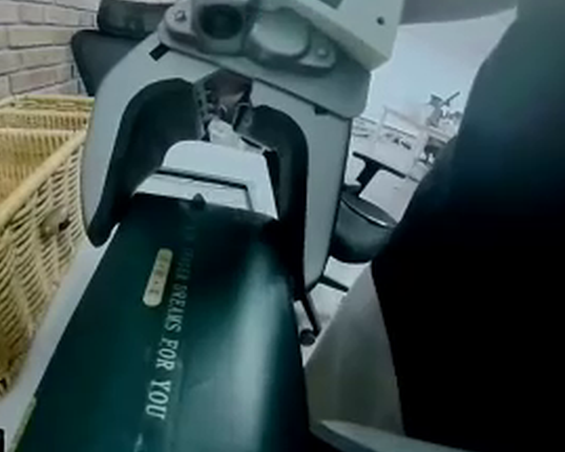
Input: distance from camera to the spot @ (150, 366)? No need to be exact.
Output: 82 mm
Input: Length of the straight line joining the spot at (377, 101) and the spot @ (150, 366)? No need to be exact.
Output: 5086 mm
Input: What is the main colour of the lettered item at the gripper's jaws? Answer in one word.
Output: Green
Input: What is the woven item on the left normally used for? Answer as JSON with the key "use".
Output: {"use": "storing or carrying things"}
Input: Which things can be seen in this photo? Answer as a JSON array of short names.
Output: ["gripper", "dark item with lettering", "basket", "brick wall", "black chair"]
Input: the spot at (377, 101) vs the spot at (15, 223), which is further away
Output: the spot at (377, 101)
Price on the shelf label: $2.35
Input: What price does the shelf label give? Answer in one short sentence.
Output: The shelf label gives a price of $2.35.
